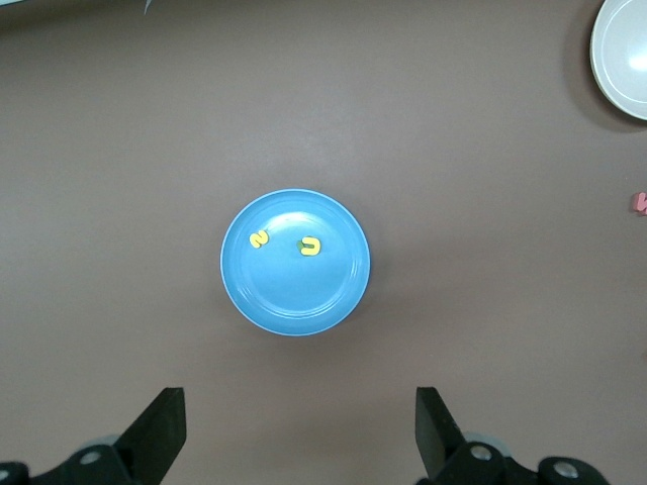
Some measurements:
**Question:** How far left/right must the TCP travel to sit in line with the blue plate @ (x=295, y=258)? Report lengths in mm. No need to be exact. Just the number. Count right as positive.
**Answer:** -33

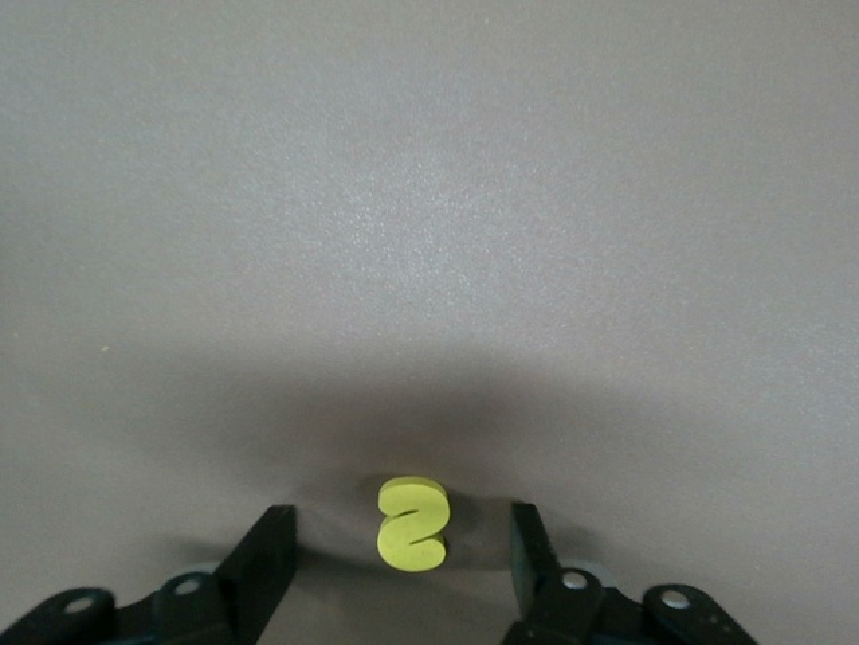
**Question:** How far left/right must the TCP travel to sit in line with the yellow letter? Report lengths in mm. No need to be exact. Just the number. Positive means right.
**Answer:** +6

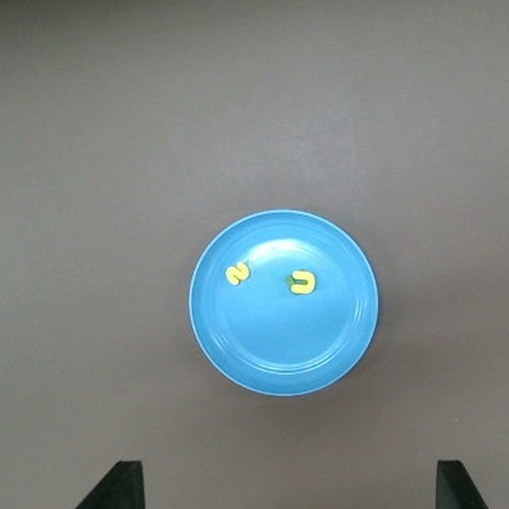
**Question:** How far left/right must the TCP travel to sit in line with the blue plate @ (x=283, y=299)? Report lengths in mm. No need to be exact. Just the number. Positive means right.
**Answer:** -33

